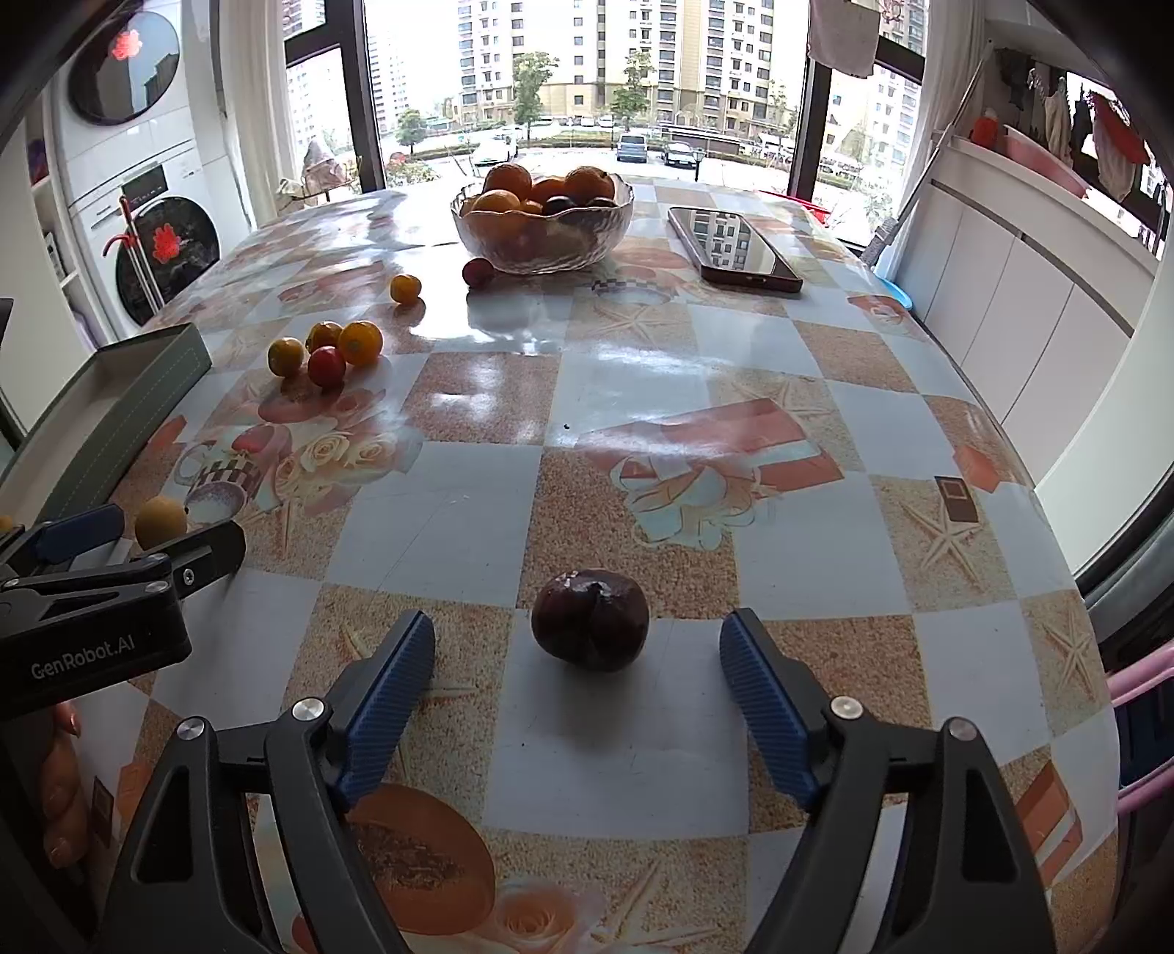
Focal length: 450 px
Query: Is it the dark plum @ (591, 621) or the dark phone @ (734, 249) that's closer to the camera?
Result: dark plum
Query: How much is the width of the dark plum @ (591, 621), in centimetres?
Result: 2.8
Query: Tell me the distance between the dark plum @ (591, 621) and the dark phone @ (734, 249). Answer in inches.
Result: 11.9
